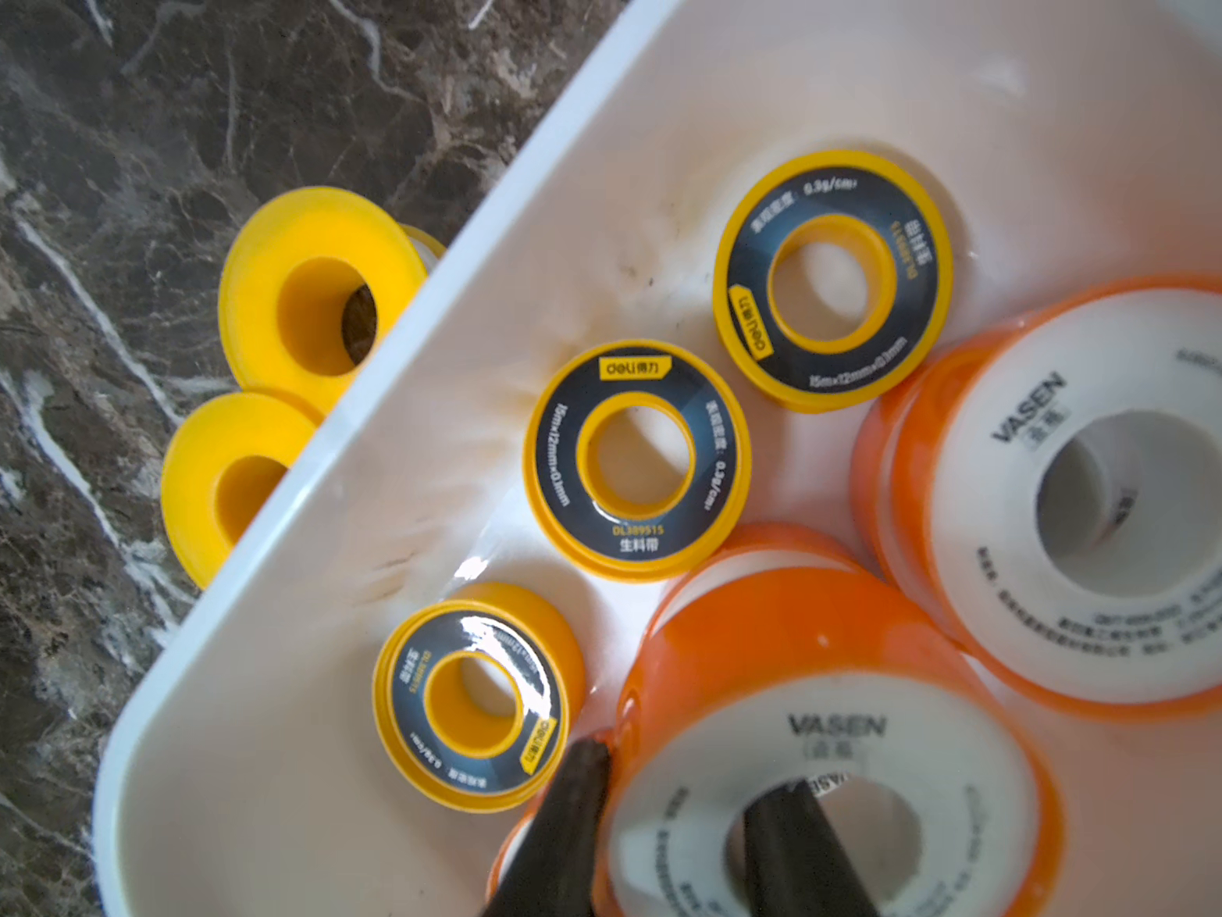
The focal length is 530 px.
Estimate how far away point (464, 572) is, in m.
0.15
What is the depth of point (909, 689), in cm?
7.3
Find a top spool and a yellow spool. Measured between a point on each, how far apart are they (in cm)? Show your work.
Top spool: pixel (844, 200), depth ≈ 11.9 cm
Yellow spool: pixel (235, 447), depth ≈ 13.6 cm
Offset in the image plane ≈ 16.1 cm
Depth offset = 13.6 - 11.9 = 1.7 cm
Distance = √(offset in the image plane² + depth offset²) = √(16.1² + 1.7²) = 16.2 cm
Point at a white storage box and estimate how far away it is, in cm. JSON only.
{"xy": [1125, 134], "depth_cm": 8.6}
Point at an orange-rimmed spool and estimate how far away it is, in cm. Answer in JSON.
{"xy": [1203, 353], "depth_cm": 8.5}
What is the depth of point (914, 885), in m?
0.08
